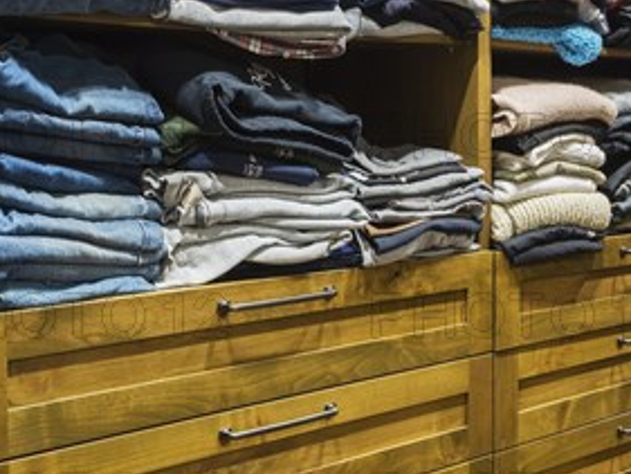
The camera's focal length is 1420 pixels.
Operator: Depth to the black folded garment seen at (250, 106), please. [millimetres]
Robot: 2064 millimetres
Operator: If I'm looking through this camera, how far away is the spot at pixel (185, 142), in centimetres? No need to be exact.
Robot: 204 centimetres
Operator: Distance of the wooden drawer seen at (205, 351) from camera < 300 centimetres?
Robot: yes
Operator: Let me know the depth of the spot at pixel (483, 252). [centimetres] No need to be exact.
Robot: 239 centimetres
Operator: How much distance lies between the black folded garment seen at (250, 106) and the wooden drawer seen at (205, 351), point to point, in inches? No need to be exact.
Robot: 14 inches
